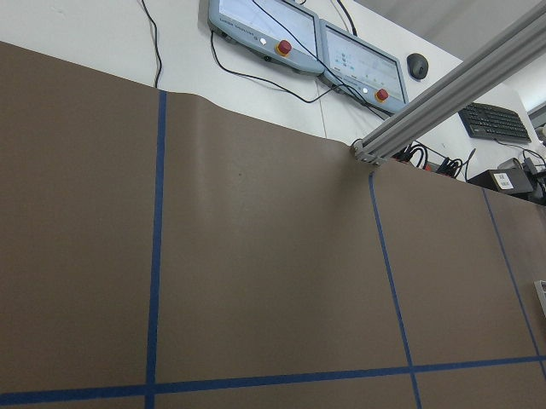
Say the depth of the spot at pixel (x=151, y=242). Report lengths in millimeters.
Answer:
It's about 476 mm away.
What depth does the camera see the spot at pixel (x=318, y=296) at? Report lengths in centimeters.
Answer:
It's about 57.5 cm away.
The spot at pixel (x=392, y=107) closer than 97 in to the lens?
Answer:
Yes
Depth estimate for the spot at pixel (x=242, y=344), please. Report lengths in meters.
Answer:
I'd estimate 0.483 m.
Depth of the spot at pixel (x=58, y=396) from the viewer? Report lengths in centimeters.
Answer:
Its depth is about 36.7 cm.
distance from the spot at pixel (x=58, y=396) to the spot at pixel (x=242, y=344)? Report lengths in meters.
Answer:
Estimated: 0.200 m.
